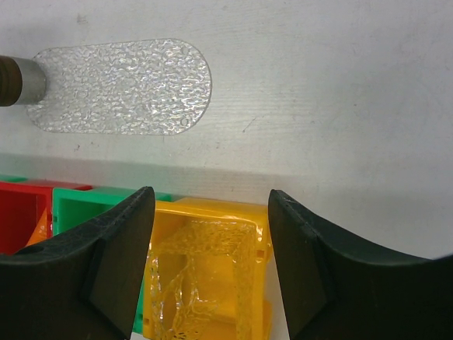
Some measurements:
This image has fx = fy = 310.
Distance of the orange bin at column 187, row 311 from the lens in centimeters? No need to be exact. Reply in plain English.
Answer:
The camera sees the orange bin at column 187, row 311 at a depth of 34 cm.
Please report the left/right offset of the orange bin at column 187, row 311 from the gripper. Answer in centimeters. No need to be exact. Reply in plain English.
Answer:
For the fingers to line up with the orange bin at column 187, row 311, the hand should shift 3 cm to the left.
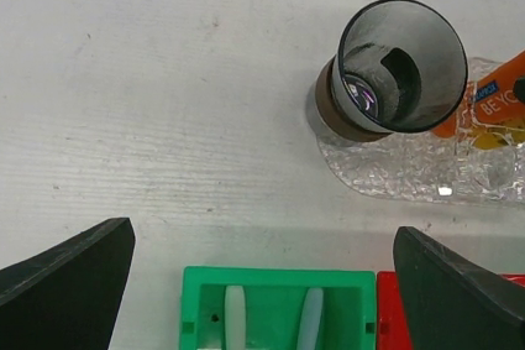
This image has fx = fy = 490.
Distance of the white toothbrush at column 314, row 298 from the lens in centimeters? No need to be exact. Reply in plain English.
Answer:
The camera sees the white toothbrush at column 314, row 298 at a depth of 36 cm.
Please report the left/right offset of the white toothbrush at column 314, row 298 from the gripper. Answer in centimeters. No need to be exact. Reply in plain English.
Answer:
For the fingers to line up with the white toothbrush at column 314, row 298, the hand should shift 3 cm to the right.
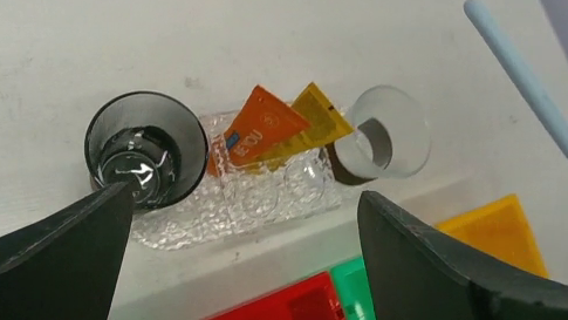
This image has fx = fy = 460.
Distance of the orange tube at column 265, row 122 from the lens in centimeters? No need to be exact. Reply in plain English.
Answer:
The camera sees the orange tube at column 265, row 122 at a depth of 33 cm.
